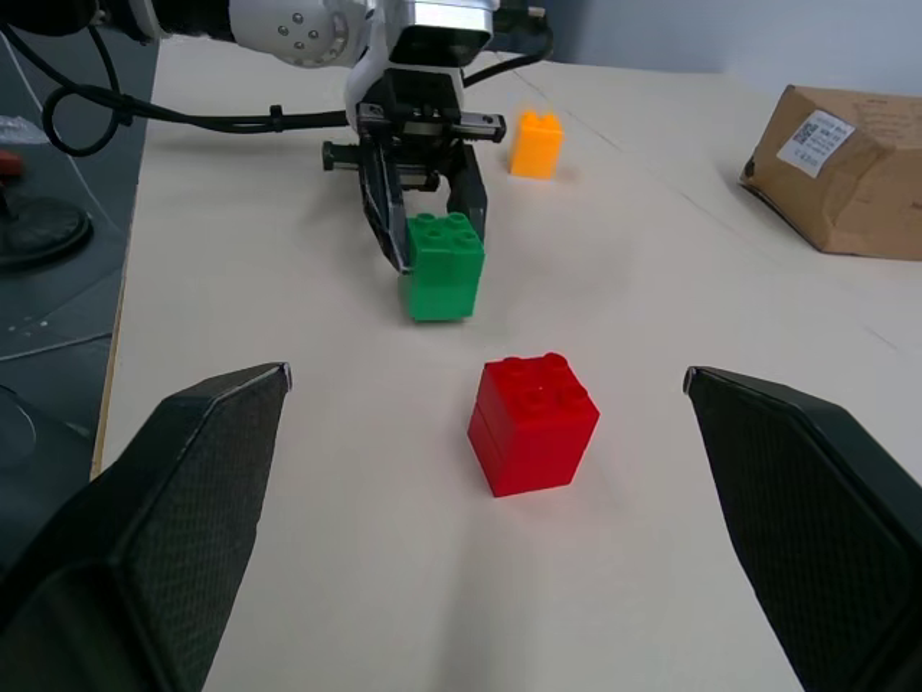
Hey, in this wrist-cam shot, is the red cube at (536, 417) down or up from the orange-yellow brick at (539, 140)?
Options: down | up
down
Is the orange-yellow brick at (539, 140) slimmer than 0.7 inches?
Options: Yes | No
No
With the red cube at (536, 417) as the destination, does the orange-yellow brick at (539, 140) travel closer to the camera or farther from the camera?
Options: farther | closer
closer
